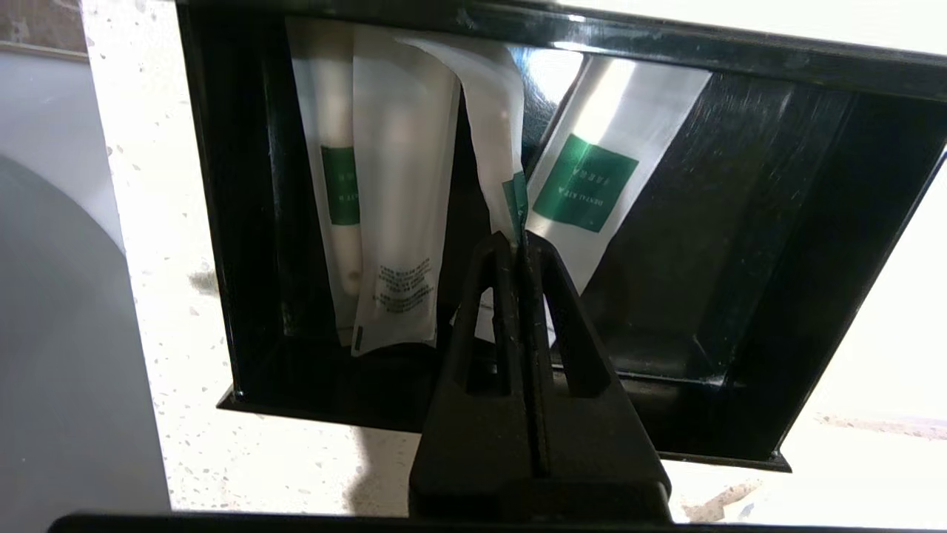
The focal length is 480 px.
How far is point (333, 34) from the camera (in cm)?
13.7
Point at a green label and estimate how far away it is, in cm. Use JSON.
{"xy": [590, 175], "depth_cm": 15.8}
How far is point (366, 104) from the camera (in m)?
0.14
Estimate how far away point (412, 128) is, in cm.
14.9
